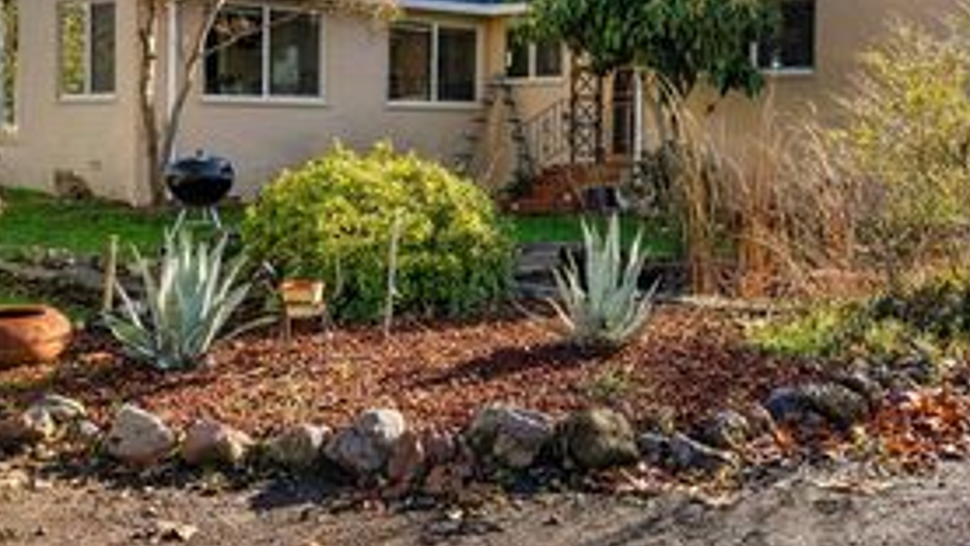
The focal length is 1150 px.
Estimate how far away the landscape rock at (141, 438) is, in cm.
487.1
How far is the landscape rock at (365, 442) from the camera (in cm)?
471.9
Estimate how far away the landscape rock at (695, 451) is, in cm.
479.7
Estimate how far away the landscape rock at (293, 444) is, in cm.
478.9
